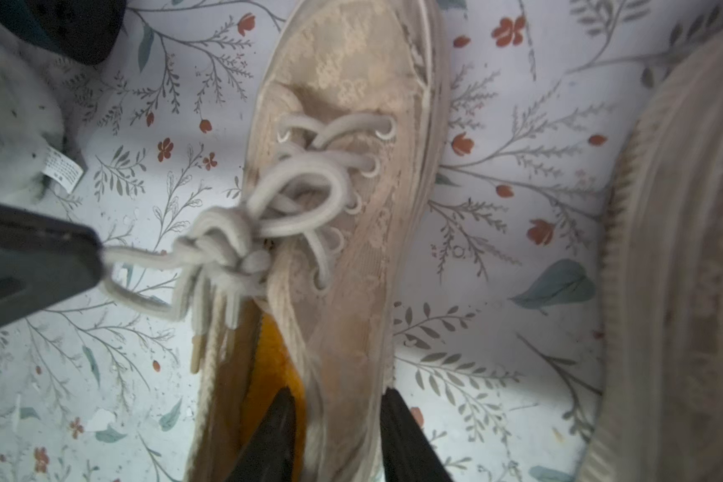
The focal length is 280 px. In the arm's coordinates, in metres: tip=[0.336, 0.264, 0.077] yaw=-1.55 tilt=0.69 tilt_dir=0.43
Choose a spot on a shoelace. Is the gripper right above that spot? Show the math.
Shoelace: pixel (219, 254)
Spot straight below the gripper: (339, 406)
Offset right in the image ≈ -0.025 m
Offset up in the image ≈ 0.046 m
Image right, in the arm's axes = (cos(yaw), sin(yaw)) = (cos(-1.55), sin(-1.55)) = (0.021, -1.000)
Image up, in the arm's axes = (-sin(yaw), cos(yaw)) = (1.000, 0.021)
Move = offset right · image right + offset up · image up = -0.025 · (0.021, -1.000) + 0.046 · (1.000, 0.021) = (0.045, 0.026) m
Goal = tip + move = (0.336, 0.264) + (0.045, 0.026) = (0.381, 0.290) m
Distance to move = √(0.045² + 0.026²) = 0.052 m
Lined up (within 0.02 m)? 0.052 ≥ 0.02, so no
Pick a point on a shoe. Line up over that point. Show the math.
Shoe: pixel (666, 446)
Spot straight below the gripper: (339, 406)
Offset right in the image ≈ 0.097 m
Offset up in the image ≈ -0.007 m
Image right, in the arm's axes = (cos(yaw), sin(yaw)) = (cos(-1.55), sin(-1.55)) = (0.021, -1.000)
Image up, in the arm's axes = (-sin(yaw), cos(yaw)) = (1.000, 0.021)
Move = offset right · image right + offset up · image up = 0.097 · (0.021, -1.000) + (-0.007) · (1.000, 0.021) = (-0.005, -0.097) m
Goal = tip + move = (0.336, 0.264) + (-0.005, -0.097) = (0.331, 0.167) m
Distance to move = √((-0.005)² + (-0.097)²) = 0.097 m
Already lined up (within 0.02 m)? 0.097 ≥ 0.02, so no
